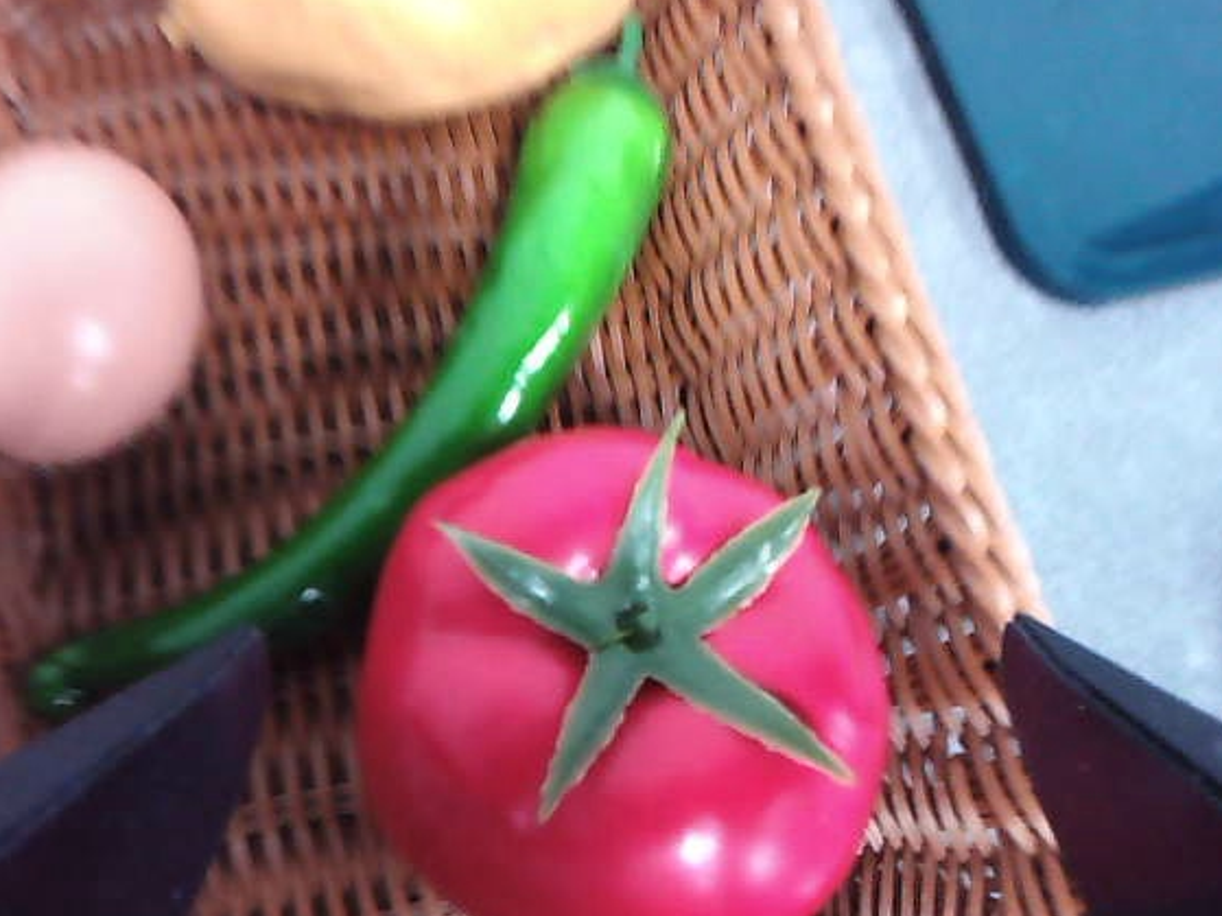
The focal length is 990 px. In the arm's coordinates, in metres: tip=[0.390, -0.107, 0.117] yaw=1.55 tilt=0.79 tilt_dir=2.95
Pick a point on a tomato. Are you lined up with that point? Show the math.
Tomato: at (626, 683)
Going straight down, the gripper lands at: (636, 660)
Offset right in the picture ≈ -0.001 m
Offset up in the picture ≈ -0.003 m
Picture right, in the arm's axes = (cos(yaw), sin(yaw)) = (cos(1.55), sin(1.55)) = (0.021, 1.000)
Picture up, in the arm's axes = (-sin(yaw), cos(yaw)) = (-1.000, 0.021)
Move = offset right × picture right + offset up × picture up = -0.001 × (0.021, 1.000) + (-0.003) × (-1.000, 0.021) = (0.003, -0.001) m
New position = tip + move = (0.390, -0.107) + (0.003, -0.001) = (0.393, -0.108) m
Length of the move = √(0.003² + (-0.001)²) = 0.003 m
Lined up (within 0.02 m)? 0.003 < 0.02, so yes
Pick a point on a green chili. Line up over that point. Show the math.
Green chili: at (514, 320)
Going straight down, the gripper lands at: (636, 660)
Offset right in the picture ≈ -0.017 m
Offset up in the picture ≈ 0.070 m
Picture right, in the arm's axes = (cos(yaw), sin(yaw)) = (cos(1.55), sin(1.55)) = (0.021, 1.000)
Picture up, in the arm's axes = (-sin(yaw), cos(yaw)) = (-1.000, 0.021)
Move = offset right × picture right + offset up × picture up = -0.017 × (0.021, 1.000) + 0.070 × (-1.000, 0.021) = (-0.070, -0.016) m
New position = tip + move = (0.390, -0.107) + (-0.070, -0.016) = (0.320, -0.123) m
Length of the move = √((-0.070)² + (-0.016)²) = 0.072 m
Lined up before moving (within 0.02 m)? 0.072 ≥ 0.02, so no
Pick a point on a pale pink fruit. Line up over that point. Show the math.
Pale pink fruit: at (57, 302)
Going straight down, the gripper lands at: (636, 660)
Offset right in the picture ≈ -0.092 m
Offset up in the picture ≈ 0.061 m
Picture right, in the arm's axes = (cos(yaw), sin(yaw)) = (cos(1.55), sin(1.55)) = (0.021, 1.000)
Picture up, in the arm's axes = (-sin(yaw), cos(yaw)) = (-1.000, 0.021)
Move = offset right × picture right + offset up × picture up = -0.092 × (0.021, 1.000) + 0.061 × (-1.000, 0.021) = (-0.063, -0.091) m
New position = tip + move = (0.390, -0.107) + (-0.063, -0.091) = (0.327, -0.198) m
Length of the move = √((-0.063)² + (-0.091)²) = 0.111 m
Lined up before moving (within 0.02 m)? 0.111 ≥ 0.02, so no
